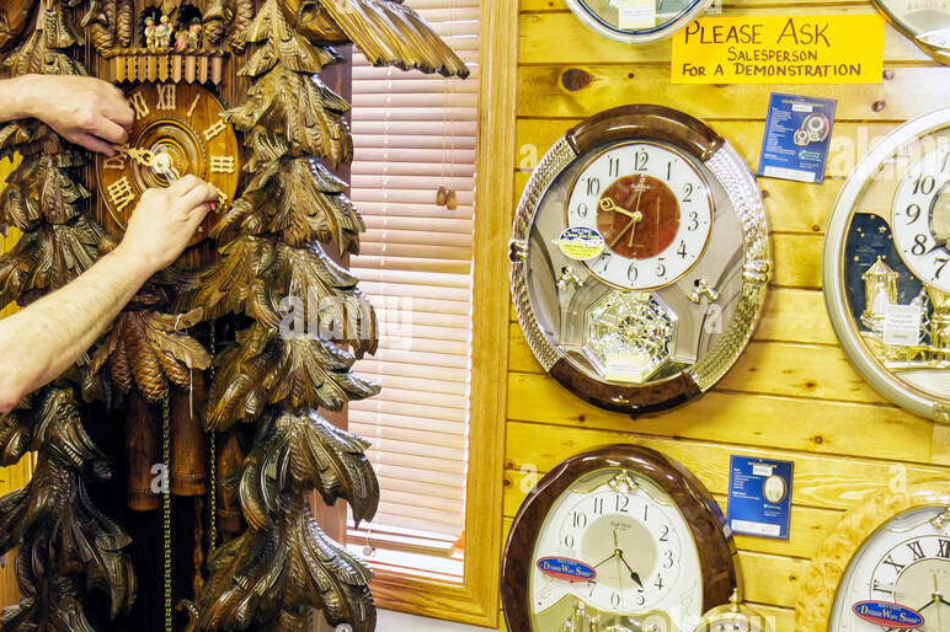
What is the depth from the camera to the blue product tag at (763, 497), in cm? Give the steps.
Opposite edges: (760, 459), (760, 537)
Physical size parallel to the image plane ≈ 14.2 cm
Apparent size = 537 - 459 = 78 px
Focal length ≈ 1100 px
Depth = focal length · physical size / apparent size = 1100 · 14.2 / 78 = 200.3 cm
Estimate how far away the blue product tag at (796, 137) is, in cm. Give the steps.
Opposite edges: (804, 96), (791, 180)
Physical size parallel to the image plane ≈ 14.9 cm
Apparent size = √((804 - 791)² + (180 - 96)²) = 85 px
Depth = focal length · physical size / apparent size = 1100 · 14.9 / 85 = 192.8 cm
